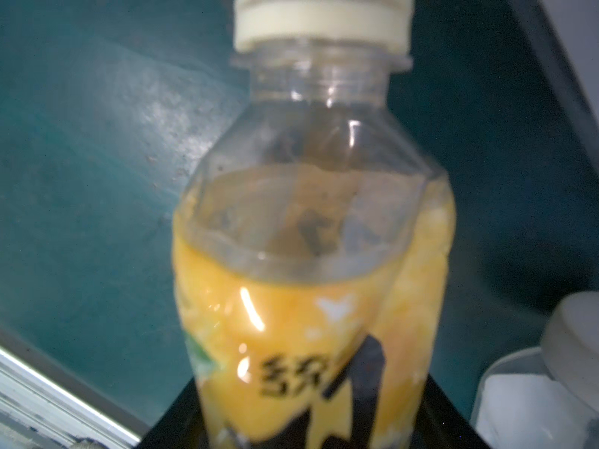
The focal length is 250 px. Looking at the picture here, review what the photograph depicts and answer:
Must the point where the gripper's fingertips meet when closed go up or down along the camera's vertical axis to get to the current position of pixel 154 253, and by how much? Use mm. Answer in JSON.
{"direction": "up", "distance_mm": 32}

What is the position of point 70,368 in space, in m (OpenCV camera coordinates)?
(-0.134, 0.078, 0.154)

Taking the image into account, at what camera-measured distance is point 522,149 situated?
0.080m

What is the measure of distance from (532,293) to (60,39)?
0.191 meters

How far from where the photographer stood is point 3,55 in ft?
0.264

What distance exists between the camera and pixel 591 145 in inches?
3.09

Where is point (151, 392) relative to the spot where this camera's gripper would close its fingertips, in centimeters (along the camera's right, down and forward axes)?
(-8.7, 4.9, 5.9)

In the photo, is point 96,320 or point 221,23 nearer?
point 221,23

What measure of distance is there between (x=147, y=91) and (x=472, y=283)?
13.9 centimetres

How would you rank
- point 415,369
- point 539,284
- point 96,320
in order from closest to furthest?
point 415,369, point 539,284, point 96,320

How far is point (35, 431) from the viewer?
18.4cm

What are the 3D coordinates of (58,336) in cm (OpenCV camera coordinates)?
(-13.1, 5.7, 14.2)

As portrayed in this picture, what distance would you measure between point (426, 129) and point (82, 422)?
9.99 inches

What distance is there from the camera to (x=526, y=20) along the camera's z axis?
0.066 m

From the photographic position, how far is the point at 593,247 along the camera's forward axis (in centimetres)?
9.4

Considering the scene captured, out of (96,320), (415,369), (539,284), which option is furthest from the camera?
(96,320)

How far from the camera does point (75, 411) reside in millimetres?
170

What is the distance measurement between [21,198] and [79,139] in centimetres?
4.2

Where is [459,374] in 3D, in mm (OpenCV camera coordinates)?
(78, 68, 128)

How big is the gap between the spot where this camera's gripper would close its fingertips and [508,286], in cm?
8.8

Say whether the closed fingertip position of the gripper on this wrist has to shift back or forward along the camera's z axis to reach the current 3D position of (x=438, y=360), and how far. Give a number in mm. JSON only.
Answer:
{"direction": "forward", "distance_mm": 27}

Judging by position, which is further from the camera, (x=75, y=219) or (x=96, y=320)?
(x=96, y=320)

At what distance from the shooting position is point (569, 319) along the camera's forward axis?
91mm

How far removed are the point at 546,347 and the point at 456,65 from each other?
0.101 m

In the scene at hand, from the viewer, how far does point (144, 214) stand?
0.338 ft

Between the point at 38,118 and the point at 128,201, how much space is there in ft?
0.129

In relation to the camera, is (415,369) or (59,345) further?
(59,345)
